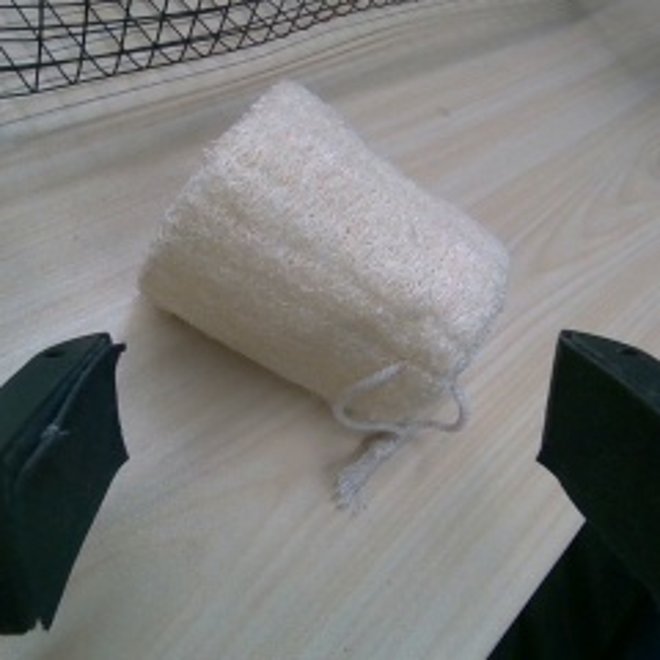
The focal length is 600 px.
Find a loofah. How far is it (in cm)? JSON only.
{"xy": [312, 262], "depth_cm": 12.6}
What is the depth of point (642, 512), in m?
0.076
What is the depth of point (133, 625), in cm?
13.2
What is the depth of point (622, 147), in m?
0.304
